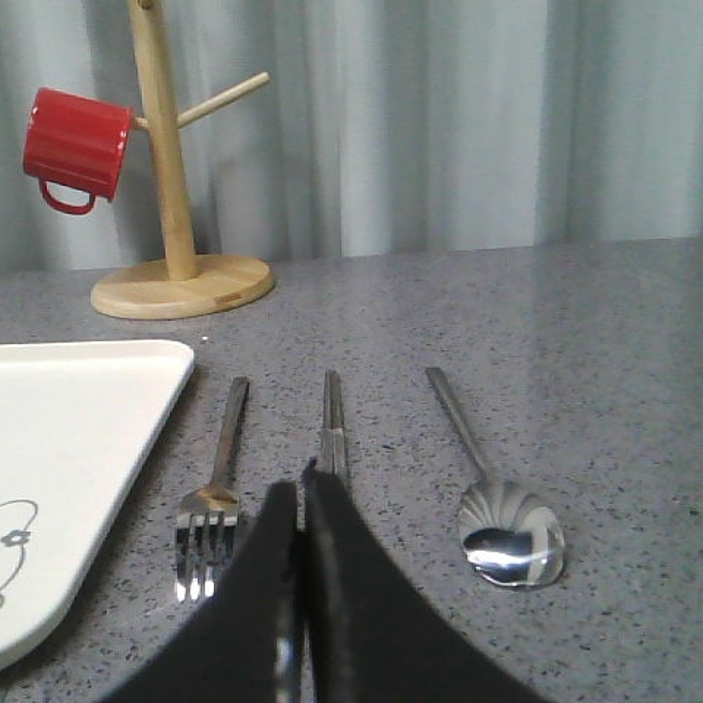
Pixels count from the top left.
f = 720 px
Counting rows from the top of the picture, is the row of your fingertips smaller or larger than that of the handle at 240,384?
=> Larger.
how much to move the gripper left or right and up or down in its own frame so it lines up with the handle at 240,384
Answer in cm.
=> 3.5 cm to the left and 10.2 cm down.
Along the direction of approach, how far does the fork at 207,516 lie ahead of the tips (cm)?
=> About 13.3 cm.
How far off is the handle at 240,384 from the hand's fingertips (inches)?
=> About 11.9 in.
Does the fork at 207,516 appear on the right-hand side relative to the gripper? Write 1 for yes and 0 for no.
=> 0
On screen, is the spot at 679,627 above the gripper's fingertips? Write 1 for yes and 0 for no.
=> 0.
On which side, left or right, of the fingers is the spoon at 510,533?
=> Right.
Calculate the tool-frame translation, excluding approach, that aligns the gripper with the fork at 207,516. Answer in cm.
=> 3.6 cm to the left and 8.9 cm down.
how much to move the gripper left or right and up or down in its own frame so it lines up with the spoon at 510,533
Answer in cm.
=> 7.4 cm to the right and 8.8 cm down.
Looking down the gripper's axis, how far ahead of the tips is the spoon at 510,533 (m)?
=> About 0.122 m.
